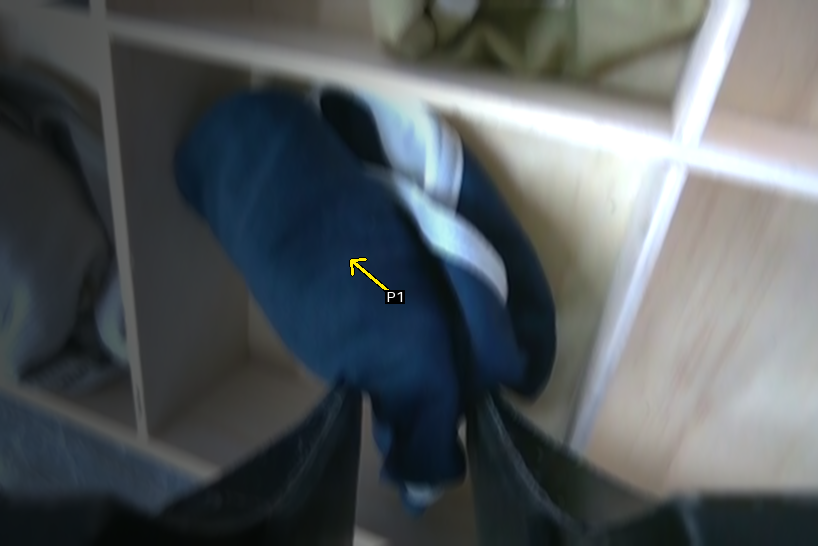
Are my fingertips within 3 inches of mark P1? Yep.
